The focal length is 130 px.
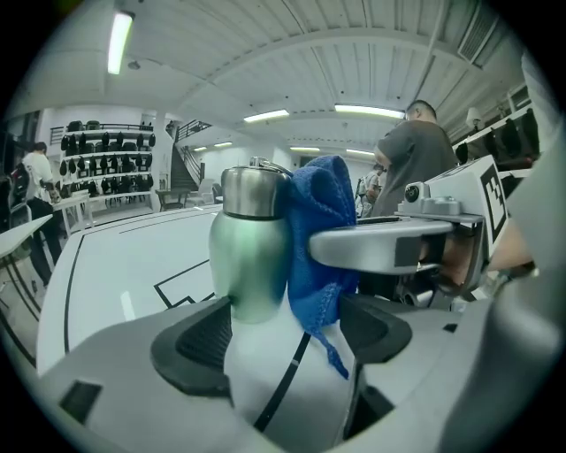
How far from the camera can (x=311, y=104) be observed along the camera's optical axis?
2229 mm

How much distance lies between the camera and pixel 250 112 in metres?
2.780

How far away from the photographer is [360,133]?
2946 mm

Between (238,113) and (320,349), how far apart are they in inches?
172.20

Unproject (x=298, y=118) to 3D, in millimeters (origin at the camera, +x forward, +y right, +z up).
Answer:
(2689, 336, 2677)

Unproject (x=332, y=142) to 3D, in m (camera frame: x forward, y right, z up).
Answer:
(3.935, 1.612, 2.937)

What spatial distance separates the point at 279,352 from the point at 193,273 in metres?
0.141

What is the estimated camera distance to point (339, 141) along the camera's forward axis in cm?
383.2

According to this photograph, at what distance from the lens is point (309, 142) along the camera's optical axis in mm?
4209

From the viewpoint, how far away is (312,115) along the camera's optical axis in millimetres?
2528

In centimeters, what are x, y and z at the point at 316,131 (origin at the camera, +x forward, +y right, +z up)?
(345.6, 95.2, 293.0)

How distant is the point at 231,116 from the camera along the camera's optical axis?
2955mm

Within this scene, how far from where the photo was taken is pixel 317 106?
225.0 centimetres

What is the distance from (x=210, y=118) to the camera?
280.8 centimetres
